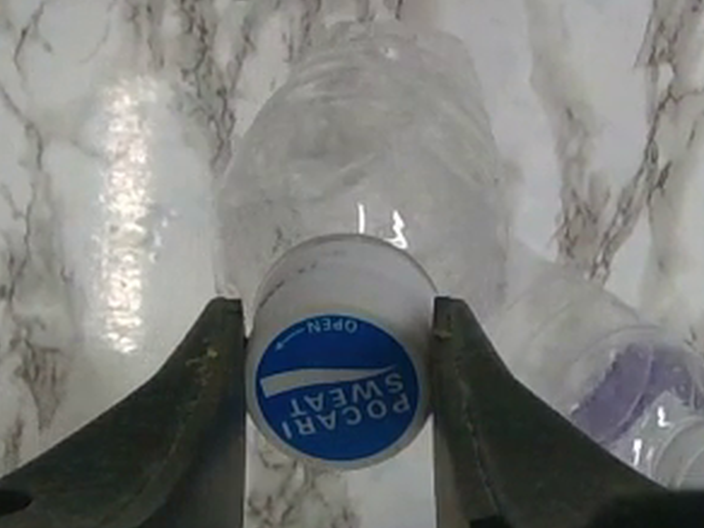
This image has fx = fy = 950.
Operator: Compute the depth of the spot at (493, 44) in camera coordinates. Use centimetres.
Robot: Roughly 43.1 centimetres from the viewpoint.
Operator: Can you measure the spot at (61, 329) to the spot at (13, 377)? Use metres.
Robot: Somewhere around 0.029 metres.
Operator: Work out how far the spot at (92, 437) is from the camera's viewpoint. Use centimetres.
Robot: It's about 9.4 centimetres away.
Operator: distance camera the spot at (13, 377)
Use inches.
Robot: 16.3 inches or so.
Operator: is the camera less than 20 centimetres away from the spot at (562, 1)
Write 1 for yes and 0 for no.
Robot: 0
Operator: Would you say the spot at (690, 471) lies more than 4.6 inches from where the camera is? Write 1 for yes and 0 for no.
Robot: 1
